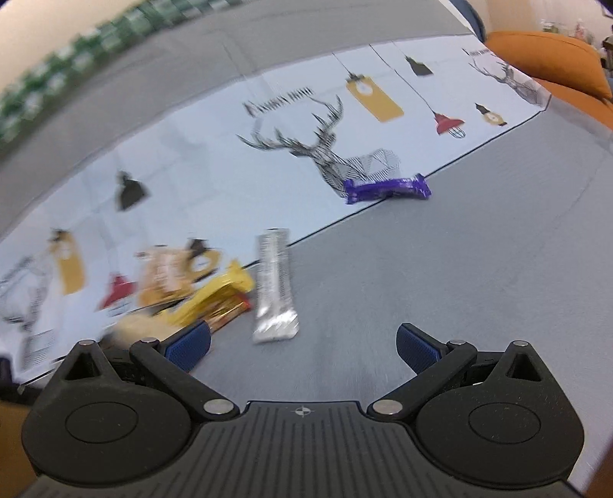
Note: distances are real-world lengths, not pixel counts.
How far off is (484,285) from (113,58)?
64.6 centimetres

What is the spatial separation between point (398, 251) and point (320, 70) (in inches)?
15.05

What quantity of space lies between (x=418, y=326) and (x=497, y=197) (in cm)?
22.8

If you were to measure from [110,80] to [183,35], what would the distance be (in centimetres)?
15.6

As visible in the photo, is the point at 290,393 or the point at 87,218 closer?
the point at 290,393

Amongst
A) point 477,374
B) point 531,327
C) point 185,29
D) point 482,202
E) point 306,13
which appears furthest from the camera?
point 306,13

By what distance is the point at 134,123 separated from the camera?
38.6 cm

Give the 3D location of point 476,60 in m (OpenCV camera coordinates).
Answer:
(0.455, -0.518, 0.523)

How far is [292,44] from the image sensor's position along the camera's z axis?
0.44m

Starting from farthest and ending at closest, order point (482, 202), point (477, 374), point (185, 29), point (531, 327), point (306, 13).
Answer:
point (306, 13)
point (185, 29)
point (482, 202)
point (531, 327)
point (477, 374)

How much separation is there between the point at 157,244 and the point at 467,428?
42.1 centimetres

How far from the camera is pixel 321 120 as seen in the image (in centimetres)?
43.7

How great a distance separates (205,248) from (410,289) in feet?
0.86

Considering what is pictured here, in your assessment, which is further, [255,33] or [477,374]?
[255,33]

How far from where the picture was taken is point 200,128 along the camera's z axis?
1.354ft

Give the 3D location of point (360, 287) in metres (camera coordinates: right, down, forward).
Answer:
(0.053, 0.029, 0.271)

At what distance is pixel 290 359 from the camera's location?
230 mm

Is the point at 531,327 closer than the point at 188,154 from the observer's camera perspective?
Yes

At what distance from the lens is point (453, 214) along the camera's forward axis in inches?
12.28

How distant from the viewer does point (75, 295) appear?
0.35m

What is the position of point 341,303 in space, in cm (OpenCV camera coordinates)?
(3.5, 4.3, 26.2)

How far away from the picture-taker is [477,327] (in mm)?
201

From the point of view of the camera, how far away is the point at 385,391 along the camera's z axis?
0.615ft
